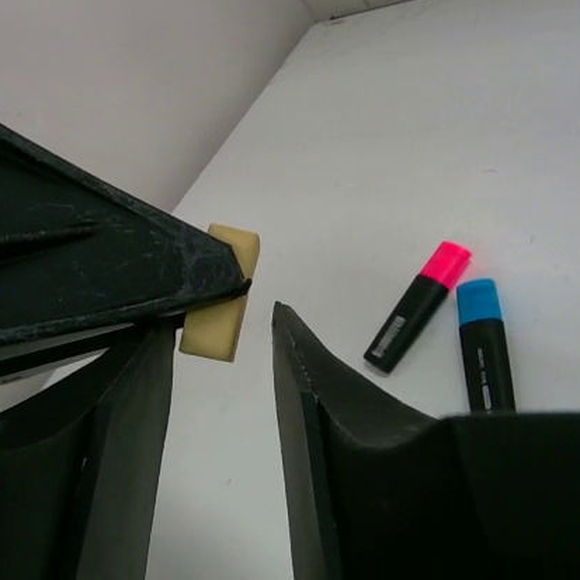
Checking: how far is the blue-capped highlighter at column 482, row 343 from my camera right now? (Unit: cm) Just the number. 33.7
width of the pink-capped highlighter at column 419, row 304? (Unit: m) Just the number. 0.024
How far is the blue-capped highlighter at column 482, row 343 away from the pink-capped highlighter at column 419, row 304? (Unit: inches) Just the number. 2.2
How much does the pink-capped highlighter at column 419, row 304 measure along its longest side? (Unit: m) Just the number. 0.104
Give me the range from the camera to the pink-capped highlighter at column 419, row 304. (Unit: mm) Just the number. 383
